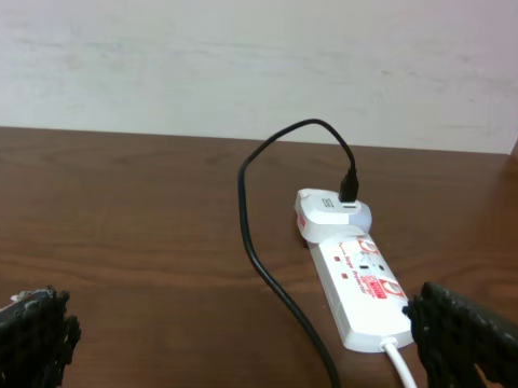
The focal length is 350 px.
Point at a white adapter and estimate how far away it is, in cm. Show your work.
Location: (365, 292)
Opposite edges: (325, 191), (386, 350)
Size in the image = √((386 - 325)² + (350 - 191)²) = 170 px
Real size ≈ 15.5 cm
Depth = focal length × real size / size in the image = 350 × 15.5 / 170 = 31.9 cm
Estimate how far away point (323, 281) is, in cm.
33.1
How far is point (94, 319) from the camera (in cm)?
28.3
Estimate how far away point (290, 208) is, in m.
0.44
